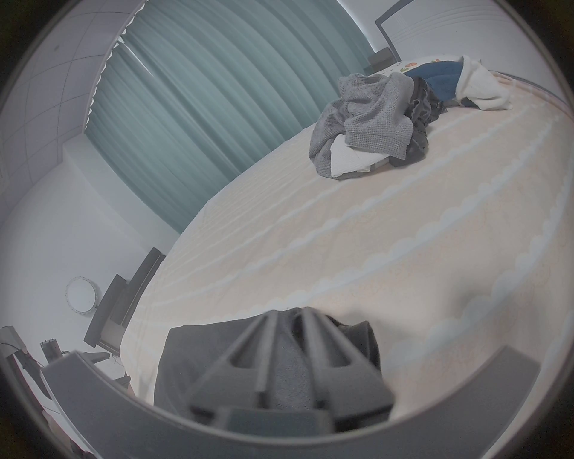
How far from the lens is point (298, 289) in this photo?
0.515 feet

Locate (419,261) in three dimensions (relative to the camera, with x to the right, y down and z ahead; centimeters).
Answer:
(10.7, 2.5, 10.0)

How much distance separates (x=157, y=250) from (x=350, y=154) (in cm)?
269.7

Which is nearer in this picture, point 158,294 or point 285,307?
point 285,307

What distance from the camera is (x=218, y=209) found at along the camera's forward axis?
2.485 feet

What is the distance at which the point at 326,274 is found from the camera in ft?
0.488

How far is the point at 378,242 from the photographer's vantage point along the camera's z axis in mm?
136

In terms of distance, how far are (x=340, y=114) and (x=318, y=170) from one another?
0.387 ft

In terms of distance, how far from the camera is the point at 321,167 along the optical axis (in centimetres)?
28.3

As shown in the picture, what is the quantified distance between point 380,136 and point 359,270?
0.537 feet

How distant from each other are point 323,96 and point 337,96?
0.120 meters

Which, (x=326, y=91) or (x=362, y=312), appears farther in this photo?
(x=326, y=91)

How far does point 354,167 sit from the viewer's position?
0.208 m

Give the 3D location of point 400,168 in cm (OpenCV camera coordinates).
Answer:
(15.9, -8.6, 17.8)

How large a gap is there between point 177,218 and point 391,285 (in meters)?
2.651

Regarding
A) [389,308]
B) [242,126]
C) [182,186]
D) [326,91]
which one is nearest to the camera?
[389,308]

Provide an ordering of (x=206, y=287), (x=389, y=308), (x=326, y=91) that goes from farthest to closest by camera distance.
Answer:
(x=326, y=91)
(x=206, y=287)
(x=389, y=308)

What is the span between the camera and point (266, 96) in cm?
105.6

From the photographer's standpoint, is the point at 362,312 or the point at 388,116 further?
the point at 388,116

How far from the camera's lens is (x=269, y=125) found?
4.023 feet

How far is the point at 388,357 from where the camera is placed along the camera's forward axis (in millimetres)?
72

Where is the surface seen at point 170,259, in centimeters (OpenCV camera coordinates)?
(-68.0, 17.2, 76.6)

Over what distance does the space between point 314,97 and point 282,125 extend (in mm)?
370
